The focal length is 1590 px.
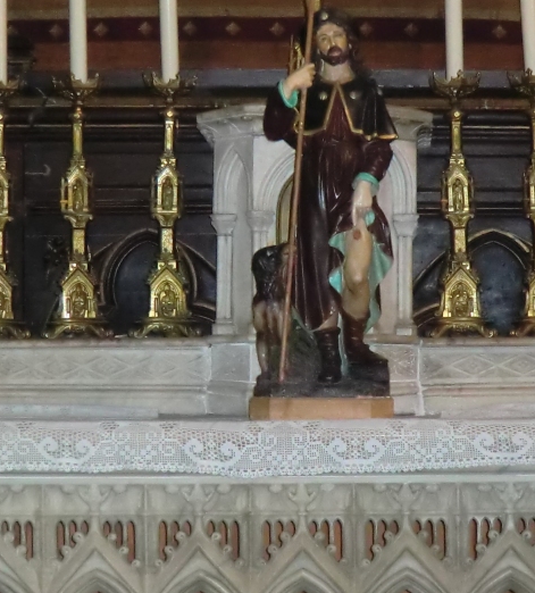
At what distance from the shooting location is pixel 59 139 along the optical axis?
228 inches

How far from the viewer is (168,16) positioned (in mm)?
4841

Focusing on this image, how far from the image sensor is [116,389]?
4865mm

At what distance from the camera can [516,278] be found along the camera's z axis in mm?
5787

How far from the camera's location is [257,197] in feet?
16.1

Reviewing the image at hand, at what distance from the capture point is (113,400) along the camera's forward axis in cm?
486

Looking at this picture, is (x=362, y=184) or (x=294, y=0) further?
(x=294, y=0)

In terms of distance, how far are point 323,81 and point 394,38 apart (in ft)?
4.28

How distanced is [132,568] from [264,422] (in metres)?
0.57

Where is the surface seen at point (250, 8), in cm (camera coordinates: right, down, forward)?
(-6, -105, 579)

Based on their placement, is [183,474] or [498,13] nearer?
[183,474]

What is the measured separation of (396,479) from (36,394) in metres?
1.20

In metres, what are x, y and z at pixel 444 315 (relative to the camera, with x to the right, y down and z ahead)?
(0.56, 0.06, 4.97)

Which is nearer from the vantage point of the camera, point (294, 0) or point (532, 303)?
point (532, 303)

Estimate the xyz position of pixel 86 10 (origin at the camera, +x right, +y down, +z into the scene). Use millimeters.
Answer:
(-655, -1037, 5784)

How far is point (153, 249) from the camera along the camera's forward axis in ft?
19.0

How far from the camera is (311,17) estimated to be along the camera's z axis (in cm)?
455

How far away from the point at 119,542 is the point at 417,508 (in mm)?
919

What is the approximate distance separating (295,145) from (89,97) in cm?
81

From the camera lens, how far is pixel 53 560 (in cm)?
436

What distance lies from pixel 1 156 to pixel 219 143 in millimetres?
682
